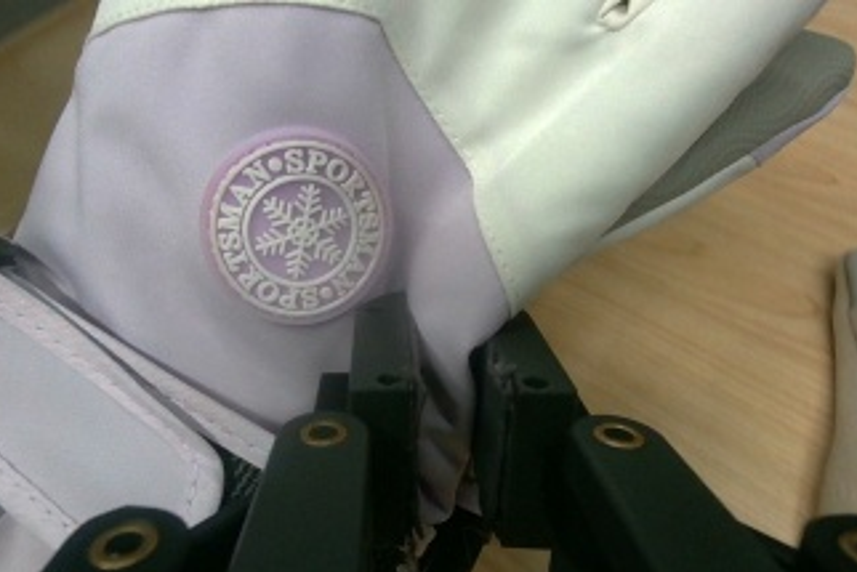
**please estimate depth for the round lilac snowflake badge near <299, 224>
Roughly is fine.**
3 in

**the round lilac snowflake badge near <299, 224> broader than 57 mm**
no

